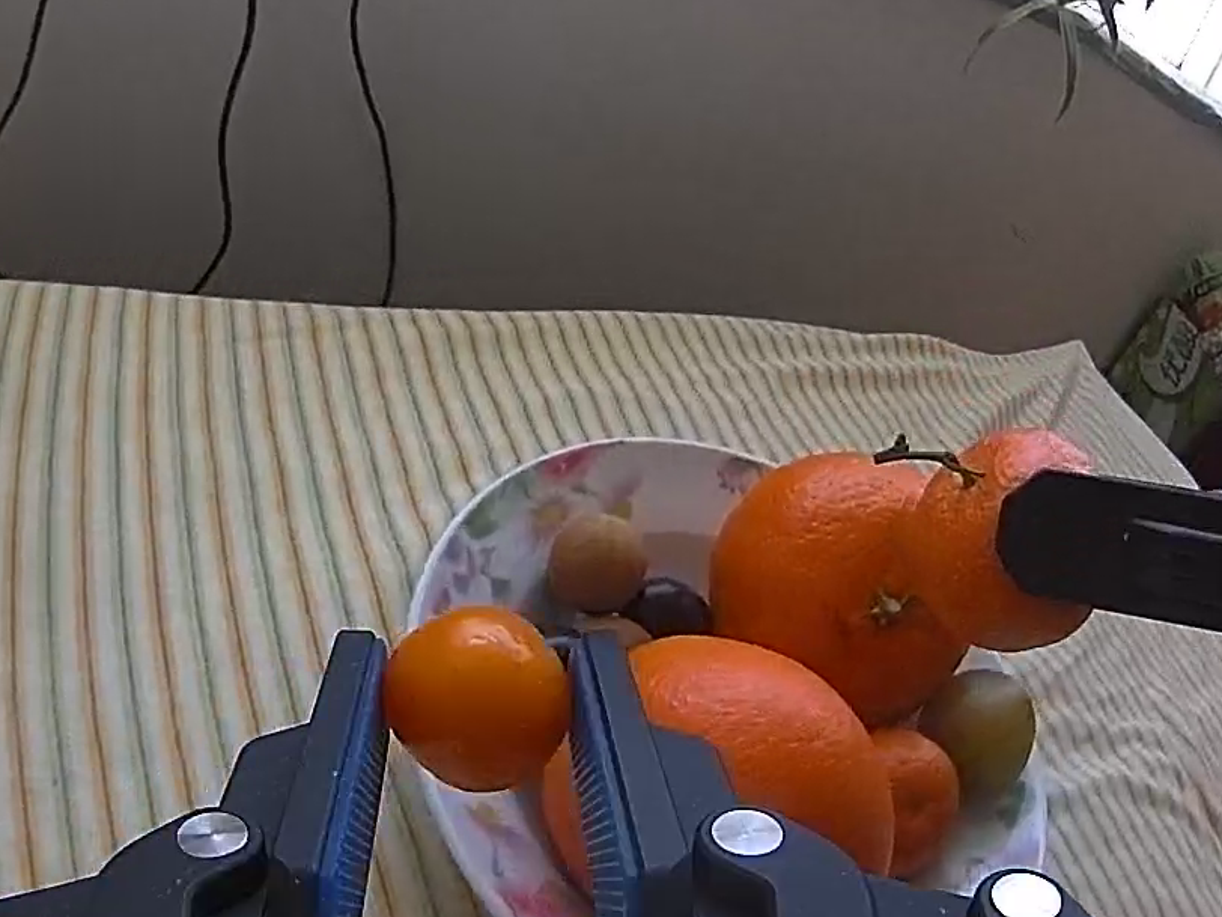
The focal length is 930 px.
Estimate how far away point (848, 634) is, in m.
0.201
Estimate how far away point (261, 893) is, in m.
0.076
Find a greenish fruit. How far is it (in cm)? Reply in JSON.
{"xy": [983, 725], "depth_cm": 19.9}
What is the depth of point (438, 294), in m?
0.543
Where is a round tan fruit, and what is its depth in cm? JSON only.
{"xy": [596, 560], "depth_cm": 22.1}
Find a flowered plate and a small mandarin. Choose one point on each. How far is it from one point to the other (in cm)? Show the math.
Flowered plate: at (497, 538), depth ≈ 22.6 cm
Small mandarin: at (474, 697), depth ≈ 10.4 cm
Gap across the image ≈ 0.6 cm
Depth gap = 22.6 − 10.4 = 12.2 cm
Total distance = √(gap across the image² + depth gap²) = √(0.6² + 12.2²) = 12.2 cm
